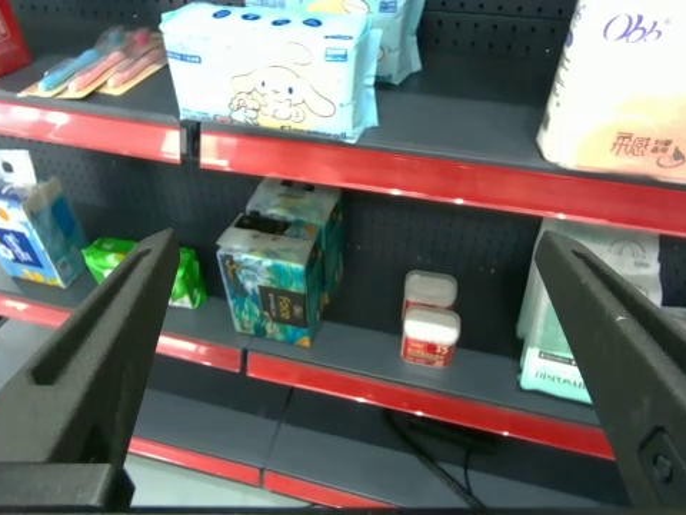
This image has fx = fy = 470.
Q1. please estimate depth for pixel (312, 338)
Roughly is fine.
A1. Pixel (312, 338) sits about 76 cm away.

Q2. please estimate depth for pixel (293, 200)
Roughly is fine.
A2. Pixel (293, 200) sits about 73 cm away.

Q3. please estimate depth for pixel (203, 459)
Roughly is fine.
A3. Pixel (203, 459) sits about 96 cm away.

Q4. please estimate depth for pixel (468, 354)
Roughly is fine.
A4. Pixel (468, 354) sits about 77 cm away.

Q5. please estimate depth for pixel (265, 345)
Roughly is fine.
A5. Pixel (265, 345) sits about 76 cm away.

